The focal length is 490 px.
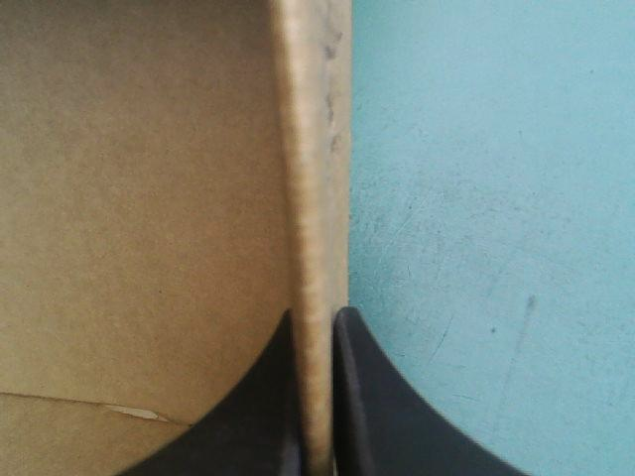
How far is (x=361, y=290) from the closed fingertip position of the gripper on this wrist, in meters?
0.285

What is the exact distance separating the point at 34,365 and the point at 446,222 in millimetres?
315

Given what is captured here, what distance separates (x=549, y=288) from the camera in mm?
390

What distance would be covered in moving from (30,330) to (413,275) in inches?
11.17

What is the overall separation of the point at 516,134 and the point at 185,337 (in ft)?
1.153

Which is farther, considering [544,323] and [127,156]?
[544,323]

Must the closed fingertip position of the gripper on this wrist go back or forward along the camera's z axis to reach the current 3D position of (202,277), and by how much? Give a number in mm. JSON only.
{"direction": "forward", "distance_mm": 55}

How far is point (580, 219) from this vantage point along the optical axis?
1.323 ft

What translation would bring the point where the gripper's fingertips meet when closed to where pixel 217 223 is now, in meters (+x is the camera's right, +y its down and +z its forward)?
(-0.036, -0.029, 0.051)

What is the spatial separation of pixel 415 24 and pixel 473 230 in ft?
0.681

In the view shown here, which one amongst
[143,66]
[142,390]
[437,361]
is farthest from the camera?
[437,361]

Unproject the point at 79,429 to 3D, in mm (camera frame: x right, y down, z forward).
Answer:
(-90, 82, 188)

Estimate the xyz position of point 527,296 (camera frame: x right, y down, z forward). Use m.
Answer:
(0.167, 0.064, 0.390)

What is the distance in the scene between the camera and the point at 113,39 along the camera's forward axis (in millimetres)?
163

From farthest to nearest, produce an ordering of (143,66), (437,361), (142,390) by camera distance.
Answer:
1. (437,361)
2. (142,390)
3. (143,66)

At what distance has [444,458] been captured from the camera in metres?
0.063

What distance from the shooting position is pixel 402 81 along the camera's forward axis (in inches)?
17.90

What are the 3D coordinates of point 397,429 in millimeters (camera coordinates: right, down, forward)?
(12, 31, 71)

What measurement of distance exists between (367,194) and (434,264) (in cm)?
8.1

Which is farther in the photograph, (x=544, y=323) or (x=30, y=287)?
(x=544, y=323)

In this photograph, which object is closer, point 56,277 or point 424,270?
point 56,277

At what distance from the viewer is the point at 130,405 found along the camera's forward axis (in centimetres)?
19.5

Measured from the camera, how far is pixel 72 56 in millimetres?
166

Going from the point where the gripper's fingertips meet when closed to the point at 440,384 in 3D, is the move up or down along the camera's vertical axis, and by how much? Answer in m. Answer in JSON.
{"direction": "down", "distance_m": 0.098}

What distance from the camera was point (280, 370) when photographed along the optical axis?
3.50 inches

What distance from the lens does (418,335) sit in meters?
0.389
